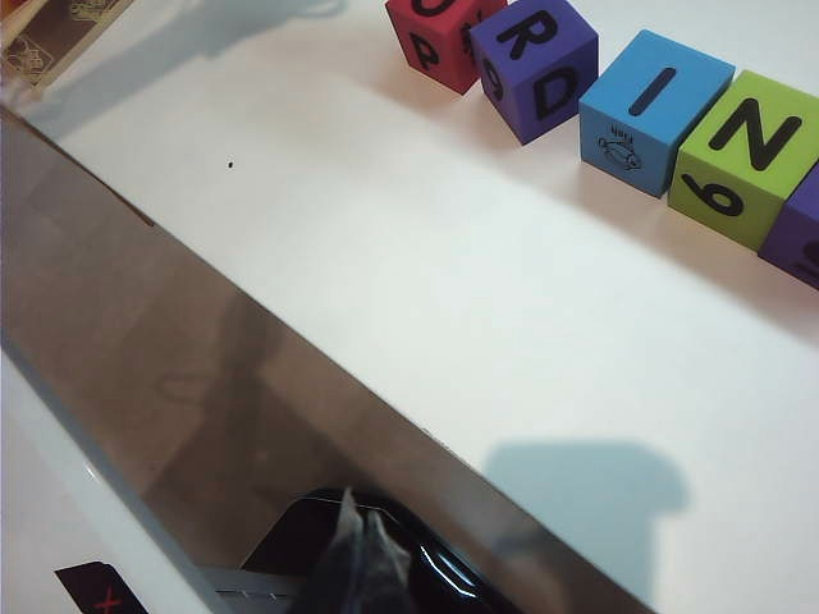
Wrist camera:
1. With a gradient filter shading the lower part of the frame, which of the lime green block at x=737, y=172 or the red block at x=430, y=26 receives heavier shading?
the lime green block
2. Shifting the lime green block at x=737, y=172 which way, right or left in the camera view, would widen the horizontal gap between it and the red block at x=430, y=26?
right
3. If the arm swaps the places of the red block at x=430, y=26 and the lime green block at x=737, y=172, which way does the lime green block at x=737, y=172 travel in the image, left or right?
left
